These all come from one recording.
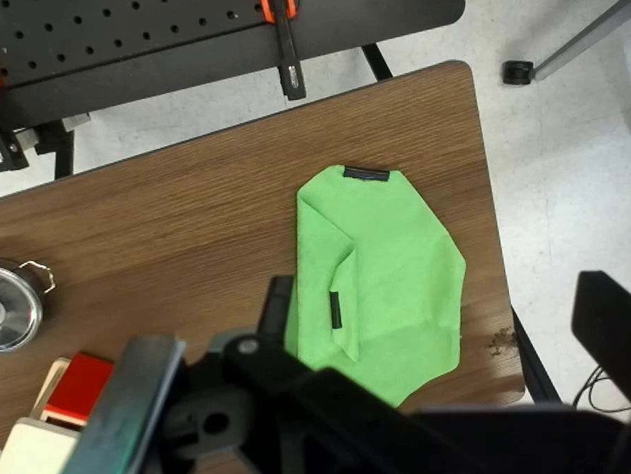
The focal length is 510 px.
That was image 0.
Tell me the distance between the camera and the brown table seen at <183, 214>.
approximately 546 mm
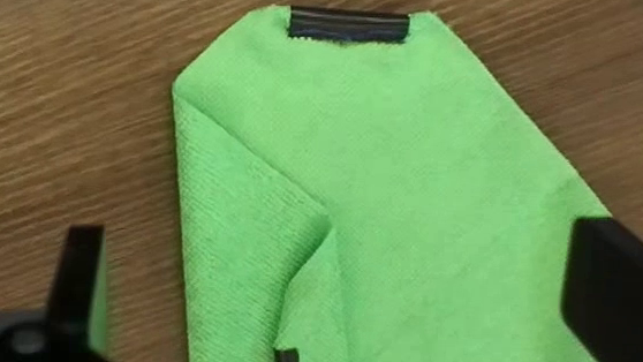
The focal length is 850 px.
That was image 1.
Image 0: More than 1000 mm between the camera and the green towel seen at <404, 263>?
no
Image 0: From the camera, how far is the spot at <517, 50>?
approximately 1153 mm
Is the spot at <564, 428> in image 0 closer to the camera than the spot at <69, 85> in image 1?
yes
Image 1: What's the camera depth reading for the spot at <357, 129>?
approximately 358 mm
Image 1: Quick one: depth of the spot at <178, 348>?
approximately 369 mm
